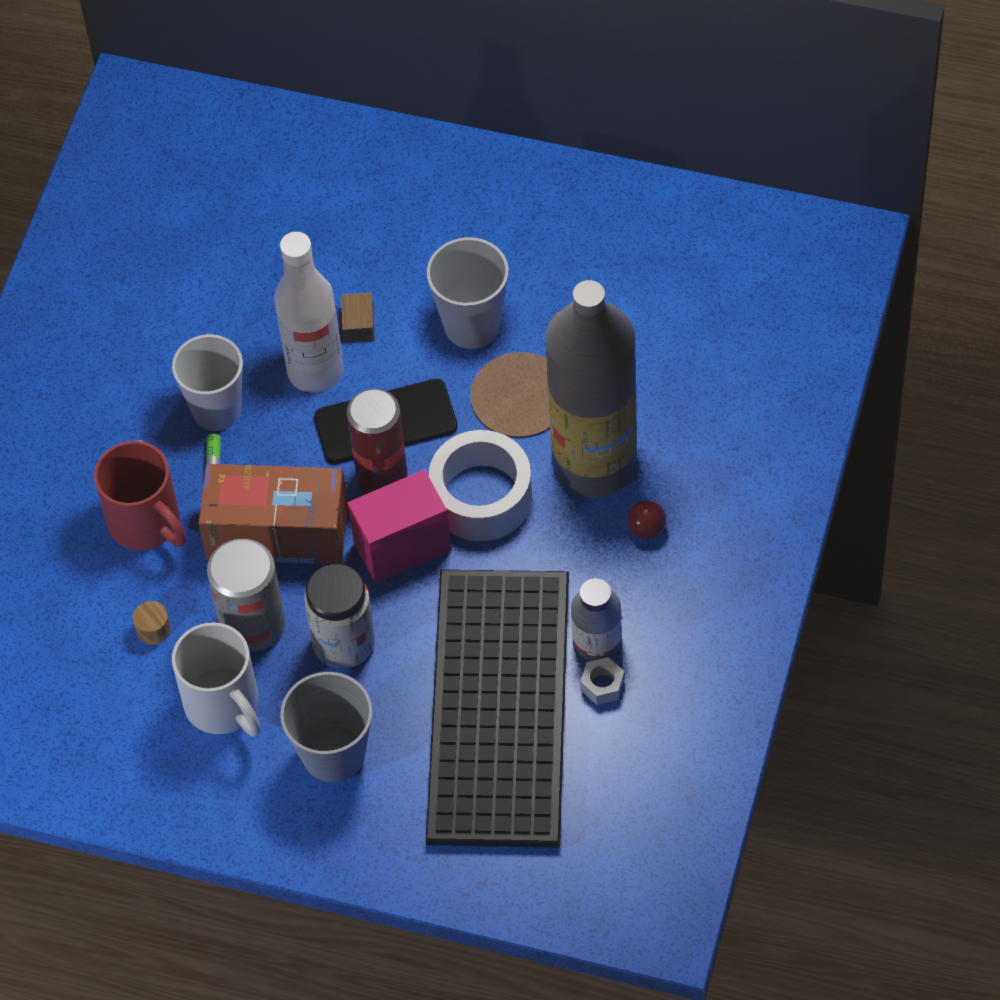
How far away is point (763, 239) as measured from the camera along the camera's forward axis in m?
3.78

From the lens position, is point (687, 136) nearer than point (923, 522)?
Yes

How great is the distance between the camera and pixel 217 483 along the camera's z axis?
11.698 ft

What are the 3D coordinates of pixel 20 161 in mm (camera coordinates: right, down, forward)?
(-671, -474, 4948)

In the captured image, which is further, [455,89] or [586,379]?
[455,89]

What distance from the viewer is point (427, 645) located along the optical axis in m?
3.55

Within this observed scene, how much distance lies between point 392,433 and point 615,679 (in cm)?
33.2

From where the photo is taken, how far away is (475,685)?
3.50 m

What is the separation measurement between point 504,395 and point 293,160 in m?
0.39

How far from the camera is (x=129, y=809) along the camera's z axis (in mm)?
3468

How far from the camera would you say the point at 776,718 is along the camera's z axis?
11.454 ft

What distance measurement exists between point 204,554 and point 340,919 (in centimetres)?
87.5

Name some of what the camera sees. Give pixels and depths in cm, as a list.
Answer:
- ball (646, 519): 356.7 cm

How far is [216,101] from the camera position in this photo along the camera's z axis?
12.797 ft

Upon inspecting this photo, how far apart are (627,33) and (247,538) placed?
0.65m

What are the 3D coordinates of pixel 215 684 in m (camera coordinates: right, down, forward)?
(-0.284, 0.184, 3.530)

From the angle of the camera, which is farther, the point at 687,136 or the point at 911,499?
the point at 911,499

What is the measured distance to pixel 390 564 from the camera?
356.7cm
